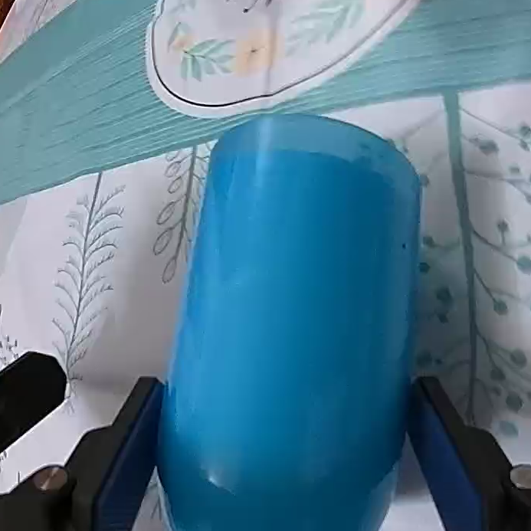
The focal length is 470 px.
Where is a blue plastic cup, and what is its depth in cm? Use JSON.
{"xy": [283, 413], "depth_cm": 9.3}
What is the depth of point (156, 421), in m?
0.111
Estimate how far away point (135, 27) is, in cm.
29.8
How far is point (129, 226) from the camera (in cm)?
24.0
